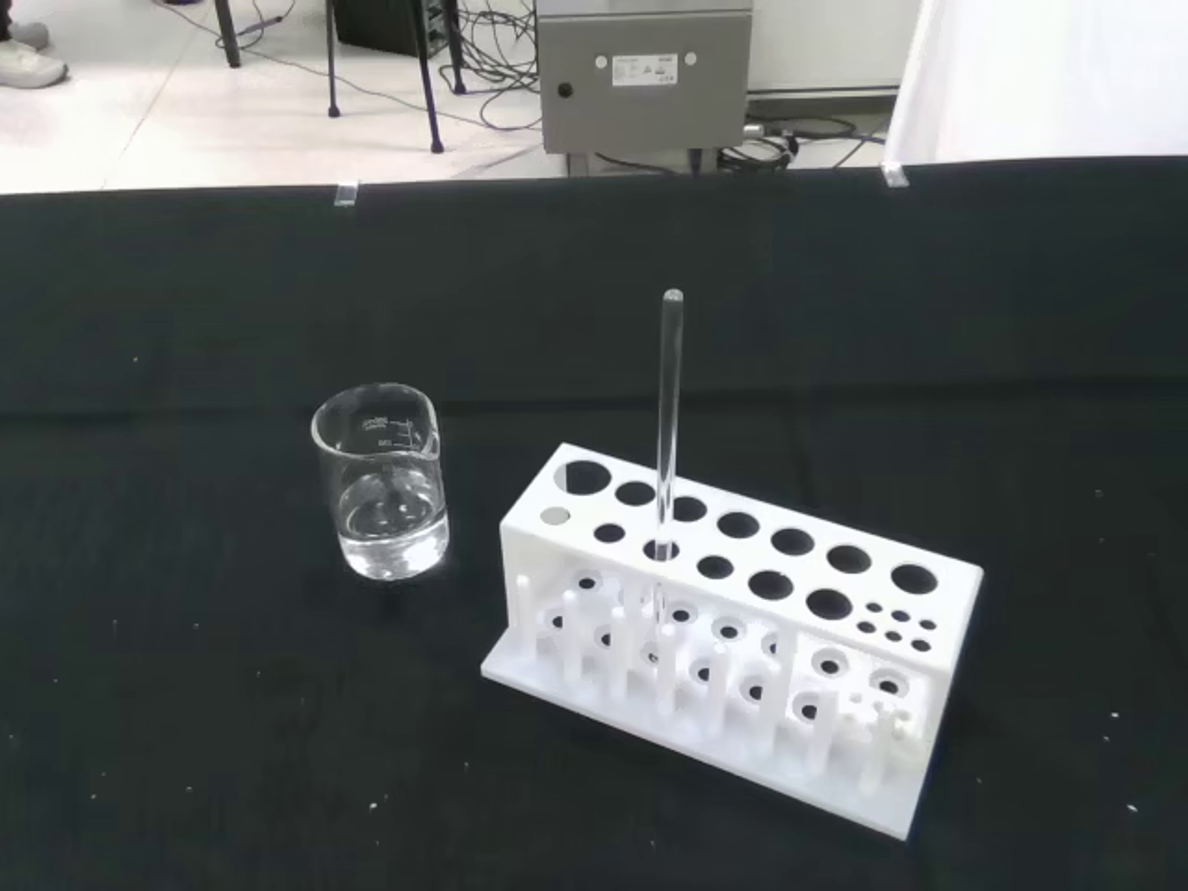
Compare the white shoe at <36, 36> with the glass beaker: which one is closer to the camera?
glass beaker

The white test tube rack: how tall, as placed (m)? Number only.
0.090

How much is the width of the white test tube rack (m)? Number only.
0.132

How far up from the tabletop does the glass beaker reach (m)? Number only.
0.098

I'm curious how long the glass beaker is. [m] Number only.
0.114

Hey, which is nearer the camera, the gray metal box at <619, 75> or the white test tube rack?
white test tube rack

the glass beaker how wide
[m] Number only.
0.062

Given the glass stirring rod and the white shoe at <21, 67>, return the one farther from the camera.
white shoe

